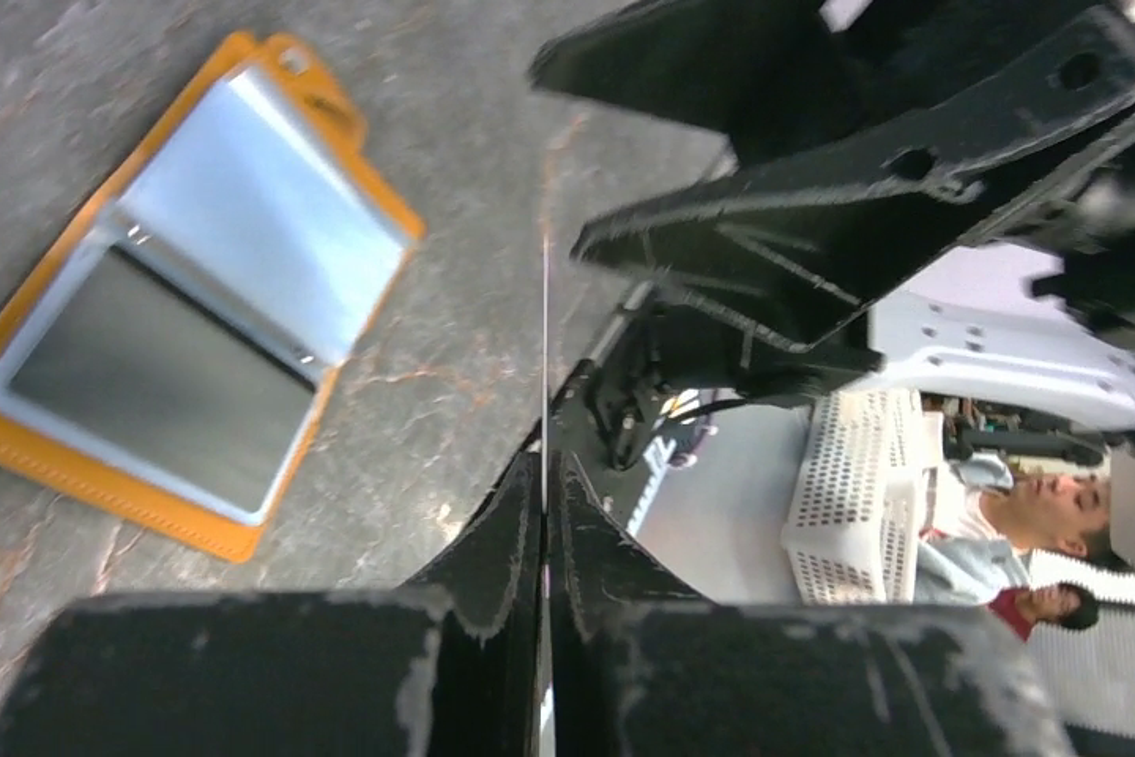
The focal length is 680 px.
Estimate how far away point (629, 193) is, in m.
0.49
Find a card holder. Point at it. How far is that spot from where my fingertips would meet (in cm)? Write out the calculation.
Where the fingertips would meet: pixel (545, 466), depth ≈ 14.9 cm
Card holder: pixel (142, 385), depth ≈ 20.8 cm
Forward = object depth - fingertip depth = 20.8 - 14.9 = 5.9 cm
Right of the fingertips ≈ -12.5 cm
Down from the fingertips ≈ -1.7 cm
Straight-line distance = √(forward² + right² + down²) = √(5.9² + (-12.5)² + (-1.7)²) = 13.9 cm
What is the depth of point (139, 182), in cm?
20.5
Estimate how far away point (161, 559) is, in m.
0.22
